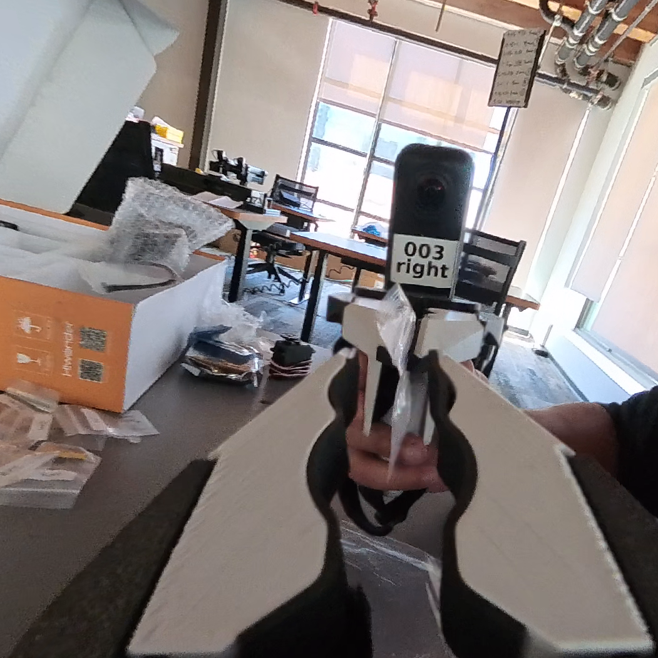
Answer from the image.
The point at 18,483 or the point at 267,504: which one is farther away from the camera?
The point at 18,483.

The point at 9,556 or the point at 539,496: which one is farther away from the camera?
The point at 9,556.

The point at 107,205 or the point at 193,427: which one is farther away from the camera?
The point at 107,205.

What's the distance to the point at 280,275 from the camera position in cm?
493.4 centimetres.

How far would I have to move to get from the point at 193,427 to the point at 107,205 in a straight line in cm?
213.4 centimetres.

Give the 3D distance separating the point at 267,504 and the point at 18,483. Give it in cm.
27.9 centimetres.

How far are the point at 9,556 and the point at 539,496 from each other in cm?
26.7 centimetres.

